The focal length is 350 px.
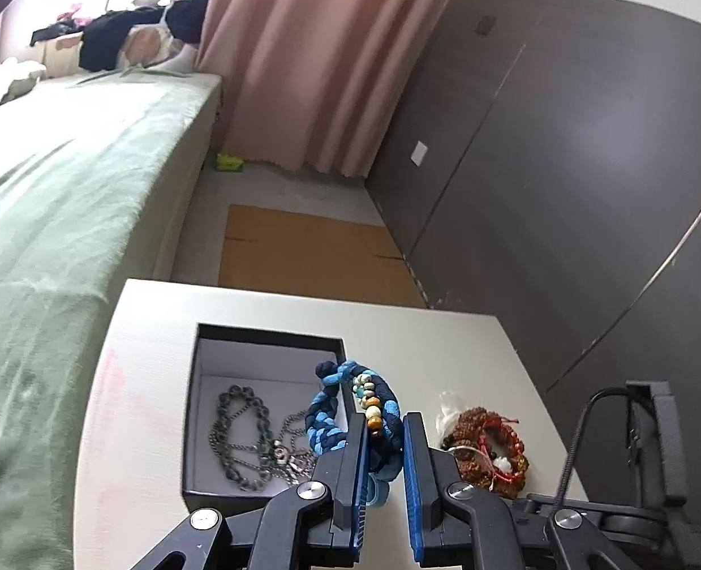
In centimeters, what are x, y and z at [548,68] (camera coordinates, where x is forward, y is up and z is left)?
(71.0, 62.2, -51.3)

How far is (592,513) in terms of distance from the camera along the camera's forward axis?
0.349 ft

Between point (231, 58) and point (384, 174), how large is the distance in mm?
886

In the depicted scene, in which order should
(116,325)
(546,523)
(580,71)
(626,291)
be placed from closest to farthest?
(546,523) → (116,325) → (626,291) → (580,71)

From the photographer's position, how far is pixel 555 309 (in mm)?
678

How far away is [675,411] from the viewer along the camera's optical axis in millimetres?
122

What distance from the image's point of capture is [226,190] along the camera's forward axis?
1.346m

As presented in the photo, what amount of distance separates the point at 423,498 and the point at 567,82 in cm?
98.2

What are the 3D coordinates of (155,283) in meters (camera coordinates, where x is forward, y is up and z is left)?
(0.298, 0.007, 0.188)

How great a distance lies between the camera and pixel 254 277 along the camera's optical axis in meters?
1.013

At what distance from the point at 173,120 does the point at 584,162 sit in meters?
0.929

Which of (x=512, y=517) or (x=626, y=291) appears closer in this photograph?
(x=512, y=517)

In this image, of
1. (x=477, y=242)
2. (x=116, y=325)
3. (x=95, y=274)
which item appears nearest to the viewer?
(x=116, y=325)

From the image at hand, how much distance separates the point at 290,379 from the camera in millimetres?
263

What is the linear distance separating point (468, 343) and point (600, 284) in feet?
1.400

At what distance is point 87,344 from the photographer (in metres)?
0.234

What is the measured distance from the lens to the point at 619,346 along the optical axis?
51.5cm

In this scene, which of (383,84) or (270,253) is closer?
(270,253)

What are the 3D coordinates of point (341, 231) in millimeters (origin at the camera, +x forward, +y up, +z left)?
(1351, 207, 37)

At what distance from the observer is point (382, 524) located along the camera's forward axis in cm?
19.8

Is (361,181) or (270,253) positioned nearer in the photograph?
(270,253)

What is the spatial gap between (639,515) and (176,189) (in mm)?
857

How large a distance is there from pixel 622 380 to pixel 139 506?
73.5 centimetres
